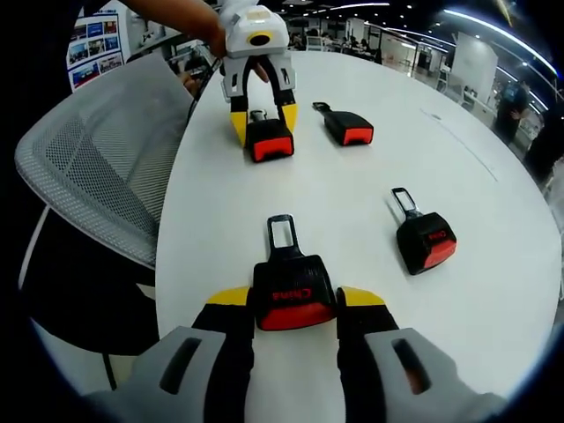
Compared with the spot at pixel (307, 196), is the spot at pixel (208, 146) farther from the camera? Answer in JSON.
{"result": true}
Could you estimate how far the spot at pixel (322, 185) is from the camera? (in cm) Answer in JSON.
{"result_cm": 19.6}
Find the distance between the spot at pixel (204, 174) and the camera. (in cm) Answer in JSON.
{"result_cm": 21.3}
What's the z-distance of the spot at pixel (160, 168) from the camera? (in cm) Answer in JSON.
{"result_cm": 22.9}
